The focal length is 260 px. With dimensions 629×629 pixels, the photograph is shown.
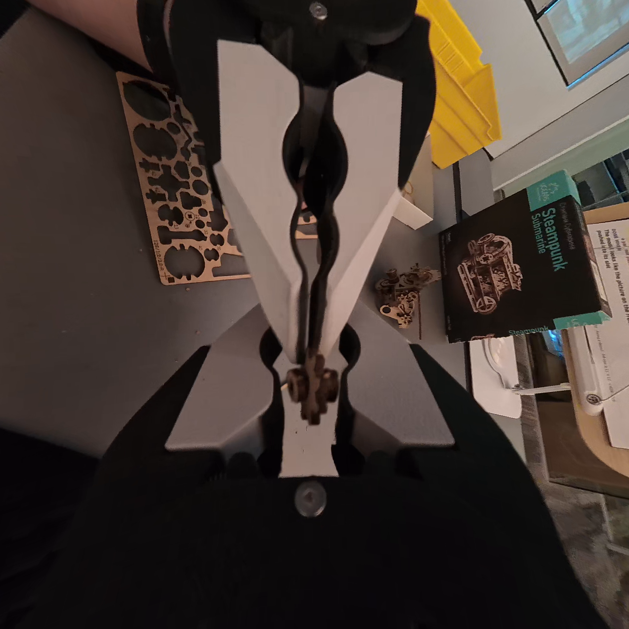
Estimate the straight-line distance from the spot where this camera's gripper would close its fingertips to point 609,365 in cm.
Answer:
38.2

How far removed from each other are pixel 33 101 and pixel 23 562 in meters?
0.284

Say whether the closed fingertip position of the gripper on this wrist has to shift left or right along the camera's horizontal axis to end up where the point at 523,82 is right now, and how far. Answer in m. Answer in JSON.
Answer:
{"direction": "right", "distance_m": 1.818}

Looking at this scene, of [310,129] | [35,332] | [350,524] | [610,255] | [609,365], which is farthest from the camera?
[610,255]

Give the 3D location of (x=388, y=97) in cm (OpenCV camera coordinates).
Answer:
(2.6, -7.6, 9.2)

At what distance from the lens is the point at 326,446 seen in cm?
25.6

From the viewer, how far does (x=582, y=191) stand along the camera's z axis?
2.708m

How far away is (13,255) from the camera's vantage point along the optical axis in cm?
16.5

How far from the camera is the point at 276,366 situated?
246 mm

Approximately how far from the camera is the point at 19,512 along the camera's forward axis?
0.132 m

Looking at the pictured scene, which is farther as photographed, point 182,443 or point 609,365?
point 609,365

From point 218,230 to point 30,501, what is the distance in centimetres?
20.9

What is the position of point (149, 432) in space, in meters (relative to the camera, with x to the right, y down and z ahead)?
(-0.041, 0.029, 0.066)

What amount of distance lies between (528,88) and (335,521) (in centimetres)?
358.2

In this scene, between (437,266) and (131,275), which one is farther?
(437,266)

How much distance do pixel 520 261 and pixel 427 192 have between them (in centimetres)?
17.4

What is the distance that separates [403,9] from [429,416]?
137 mm

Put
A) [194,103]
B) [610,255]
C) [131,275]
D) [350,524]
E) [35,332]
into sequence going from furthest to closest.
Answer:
1. [610,255]
2. [131,275]
3. [35,332]
4. [194,103]
5. [350,524]

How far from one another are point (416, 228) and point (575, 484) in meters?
2.672

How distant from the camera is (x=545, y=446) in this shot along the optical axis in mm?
2093

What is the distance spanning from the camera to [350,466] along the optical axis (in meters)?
0.261

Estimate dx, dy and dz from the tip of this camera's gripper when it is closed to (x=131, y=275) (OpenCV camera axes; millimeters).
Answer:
(-135, -16, 44)

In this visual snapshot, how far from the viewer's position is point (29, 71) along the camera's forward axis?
0.189 metres

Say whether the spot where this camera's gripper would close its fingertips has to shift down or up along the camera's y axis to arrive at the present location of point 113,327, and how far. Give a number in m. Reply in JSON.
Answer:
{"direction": "down", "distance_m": 0.022}

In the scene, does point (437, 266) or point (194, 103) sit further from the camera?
point (437, 266)

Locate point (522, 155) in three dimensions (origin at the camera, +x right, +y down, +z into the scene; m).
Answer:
(2.101, -1.611, 2.668)

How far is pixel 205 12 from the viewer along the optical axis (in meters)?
0.082
